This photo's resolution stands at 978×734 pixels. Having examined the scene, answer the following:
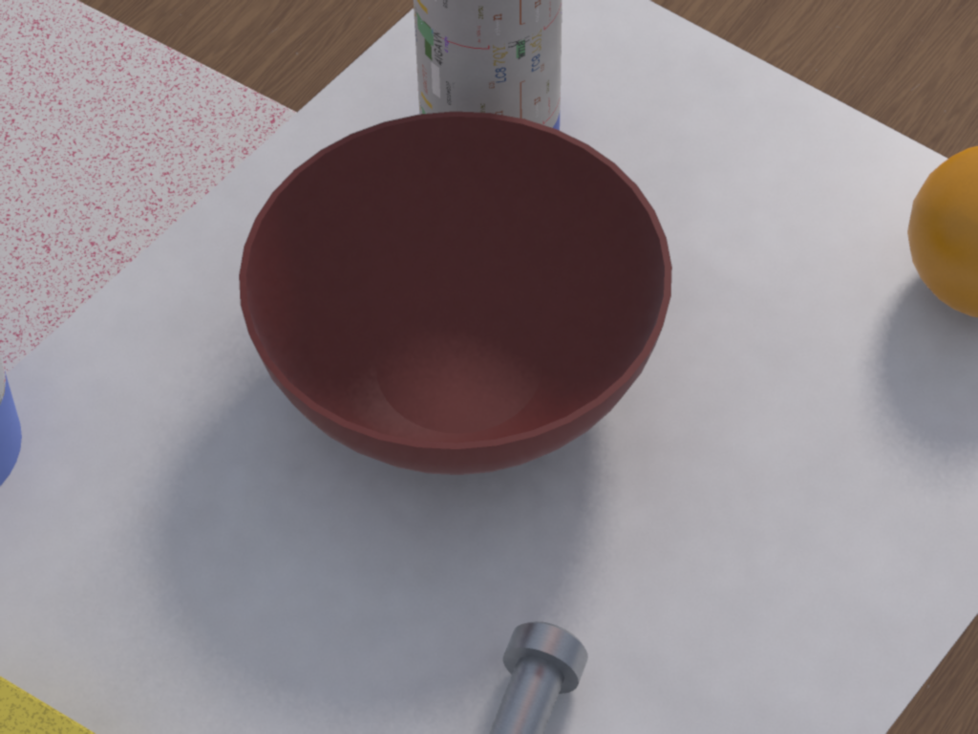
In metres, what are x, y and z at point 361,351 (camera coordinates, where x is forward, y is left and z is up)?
(1.039, 0.055, 0.007)

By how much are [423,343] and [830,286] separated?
0.182m

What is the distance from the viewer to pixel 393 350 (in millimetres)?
1042

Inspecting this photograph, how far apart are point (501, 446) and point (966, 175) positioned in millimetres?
238

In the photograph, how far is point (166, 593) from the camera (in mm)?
975

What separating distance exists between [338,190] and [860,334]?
23.4 centimetres

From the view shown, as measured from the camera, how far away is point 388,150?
3.417ft

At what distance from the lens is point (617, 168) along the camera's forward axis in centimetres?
101.7

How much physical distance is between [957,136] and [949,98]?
1.72 inches

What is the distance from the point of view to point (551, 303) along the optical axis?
105.0 centimetres

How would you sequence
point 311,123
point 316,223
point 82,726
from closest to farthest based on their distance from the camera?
point 82,726 → point 316,223 → point 311,123

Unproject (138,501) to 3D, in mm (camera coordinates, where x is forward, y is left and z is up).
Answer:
(1001, 145, -56)

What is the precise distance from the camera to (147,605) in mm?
971

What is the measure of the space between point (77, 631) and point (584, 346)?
9.61 inches

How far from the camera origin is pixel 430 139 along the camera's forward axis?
104.3 cm

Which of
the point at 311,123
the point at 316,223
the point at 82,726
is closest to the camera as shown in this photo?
the point at 82,726

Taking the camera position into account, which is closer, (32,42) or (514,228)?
(514,228)

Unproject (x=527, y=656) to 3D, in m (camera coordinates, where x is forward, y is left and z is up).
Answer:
(0.928, -0.015, -0.111)

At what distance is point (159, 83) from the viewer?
1.144 metres

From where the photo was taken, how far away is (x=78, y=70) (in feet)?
3.773

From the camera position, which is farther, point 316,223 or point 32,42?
point 32,42

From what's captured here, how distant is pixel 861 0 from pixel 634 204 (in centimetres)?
123.0
